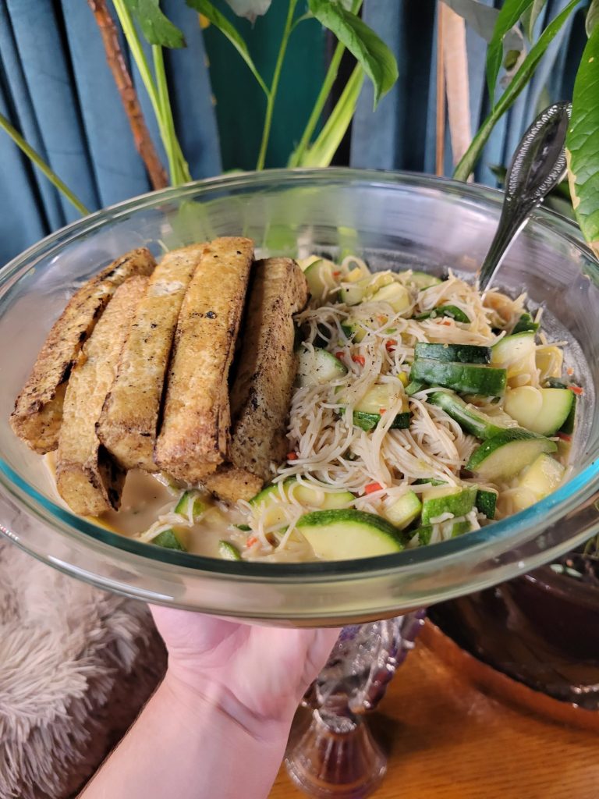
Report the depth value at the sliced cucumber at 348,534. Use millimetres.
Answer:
355 mm
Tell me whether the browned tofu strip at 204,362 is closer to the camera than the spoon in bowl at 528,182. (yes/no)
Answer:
Yes
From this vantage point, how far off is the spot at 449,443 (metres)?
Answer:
0.395 m
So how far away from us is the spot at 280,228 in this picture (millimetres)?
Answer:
523 mm
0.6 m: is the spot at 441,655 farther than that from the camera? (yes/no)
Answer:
No
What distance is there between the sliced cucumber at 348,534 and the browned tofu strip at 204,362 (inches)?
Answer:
3.6 in
